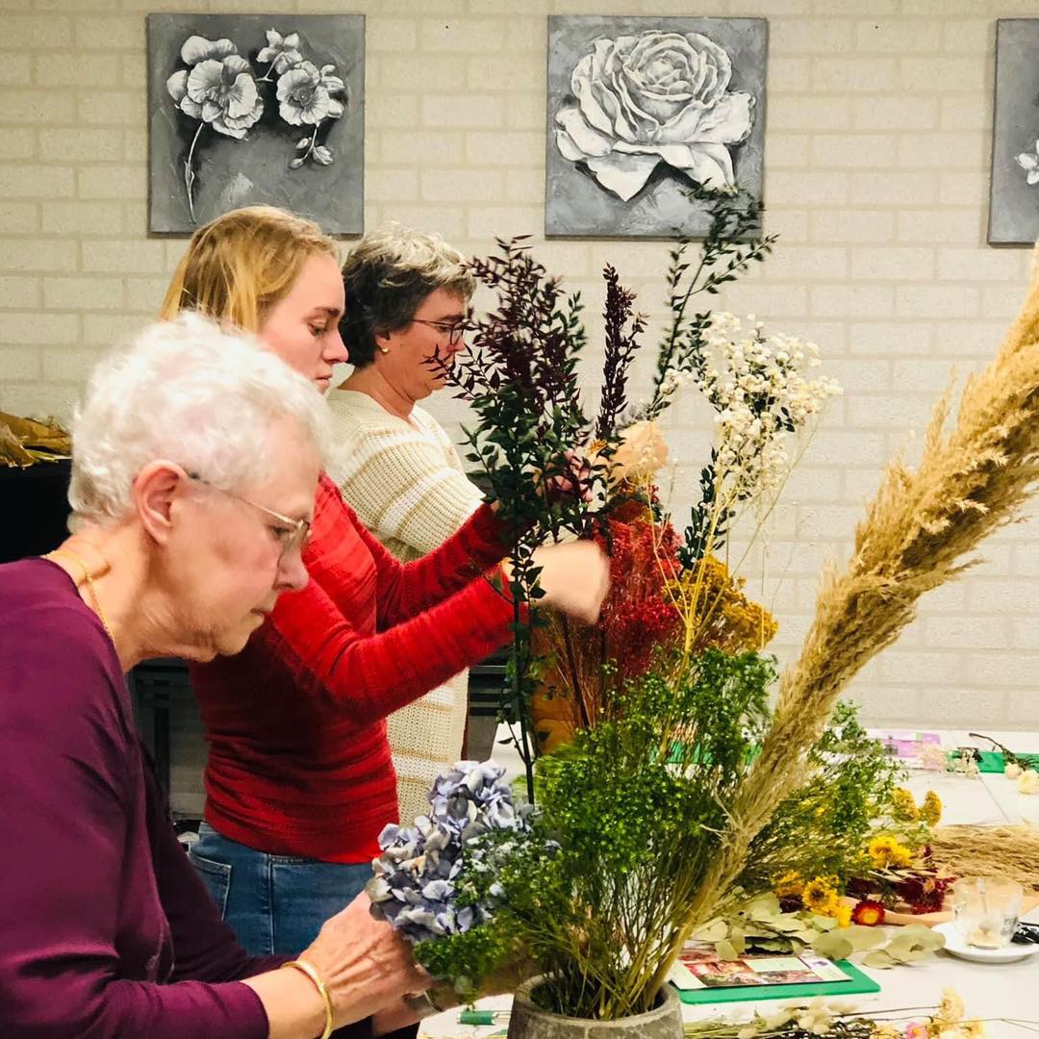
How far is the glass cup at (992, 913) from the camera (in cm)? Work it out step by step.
Edges: (987, 878), (987, 949)
True size ~ 8.7 cm
Size in the image = 949 - 878 = 71 px
Focal length ~ 1380 px
Depth = focal length * true size / size in the image = 1380 * 8.7 / 71 = 169.1 cm
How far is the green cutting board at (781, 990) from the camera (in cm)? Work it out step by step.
Edges: (674, 988), (867, 974)
True size ~ 21.5 cm
Size in the image = sqrt((867 - 674)**2 + (988 - 974)**2) = 194 px
Depth = focal length * true size / size in the image = 1380 * 21.5 / 194 = 152.9 cm
